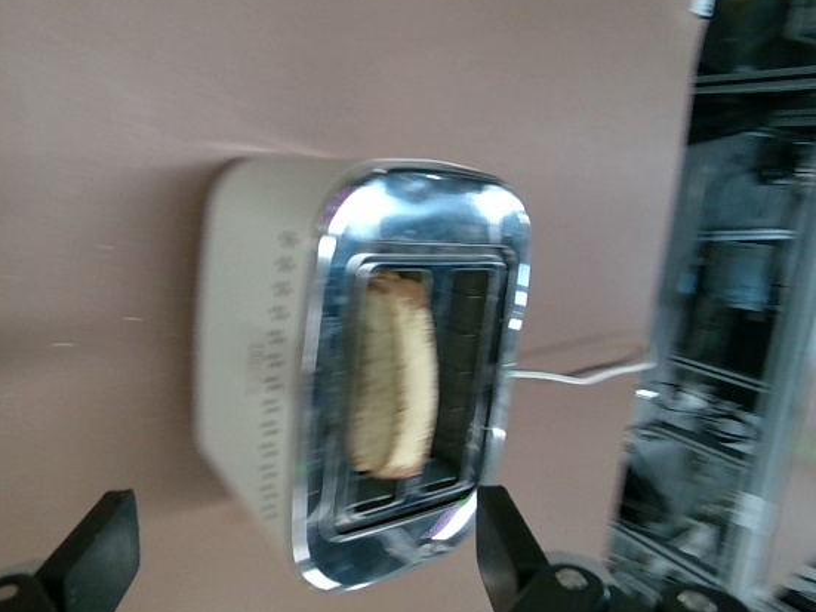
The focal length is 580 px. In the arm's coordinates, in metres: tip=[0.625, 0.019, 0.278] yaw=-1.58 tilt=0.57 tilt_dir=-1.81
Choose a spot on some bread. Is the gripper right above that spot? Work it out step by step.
Bread: at (393, 414)
Where the gripper would land: (111, 296)
Gap right in the image ~ 0.092 m
Gap up in the image ~ -0.031 m
Image right, in the arm's axes = (cos(yaw), sin(yaw)) = (cos(-1.58), sin(-1.58)) = (-0.009, -1.000)
Image up, in the arm's axes = (-sin(yaw), cos(yaw)) = (1.000, -0.009)
Move = gap right * image right + gap up * image up = 0.092 * (-0.009, -1.000) + (-0.031) * (1.000, -0.009) = (-0.032, -0.092) m
Goal = tip + move = (0.625, 0.019) + (-0.032, -0.092) = (0.593, -0.073) m
Length of the move = sqrt((-0.032)**2 + (-0.092)**2) = 0.097 m
Lined up (within 0.02 m)? 0.097 >= 0.02, so no
